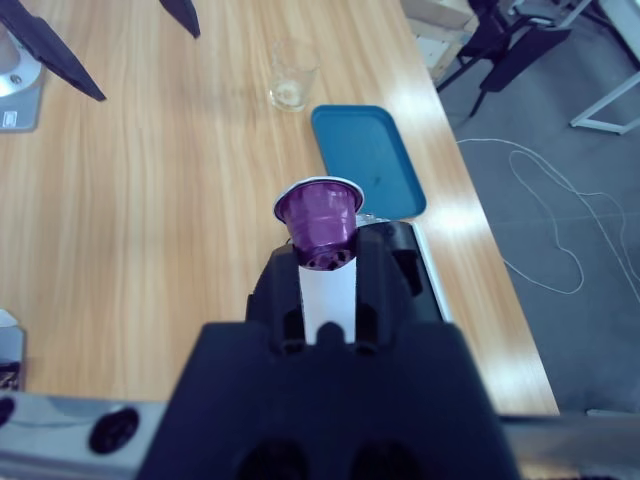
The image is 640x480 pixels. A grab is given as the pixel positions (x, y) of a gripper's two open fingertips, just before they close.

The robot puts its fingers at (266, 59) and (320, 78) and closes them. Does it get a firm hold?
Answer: Yes

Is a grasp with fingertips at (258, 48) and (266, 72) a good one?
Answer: No

